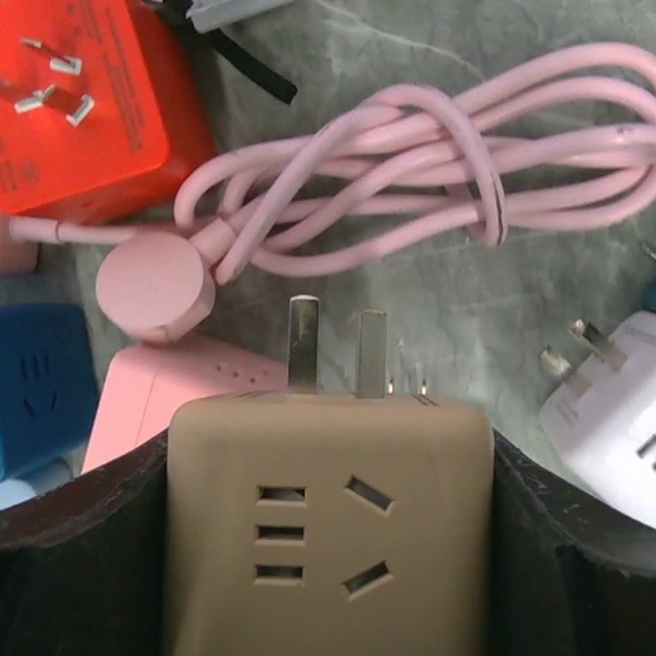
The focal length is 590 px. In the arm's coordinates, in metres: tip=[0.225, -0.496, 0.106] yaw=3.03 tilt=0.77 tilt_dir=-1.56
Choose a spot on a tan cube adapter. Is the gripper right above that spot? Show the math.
Tan cube adapter: pixel (332, 484)
Where the gripper would land: (344, 400)
Error right in the image ≈ 0.006 m (measured in the arm's xy plane; from this camera angle, the point appears left of the landing spot)
Error up in the image ≈ 0.000 m
Image right, in the arm's axes = (cos(yaw), sin(yaw)) = (cos(3.03), sin(3.03)) = (-0.994, 0.111)
Image up, in the arm's axes = (-sin(yaw), cos(yaw)) = (-0.111, -0.994)
Move = error right · image right + error up · image up = 0.006 · (-0.994, 0.111) + 0.000 · (-0.111, -0.994) = (-0.006, 0.001) m
Target = tip + move = (0.225, -0.496) + (-0.006, 0.001) = (0.219, -0.495) m
Length of the move = √((-0.006)² + 0.001²) = 0.006 m
Lined up (within 0.02 m)? 0.006 < 0.02, so yes
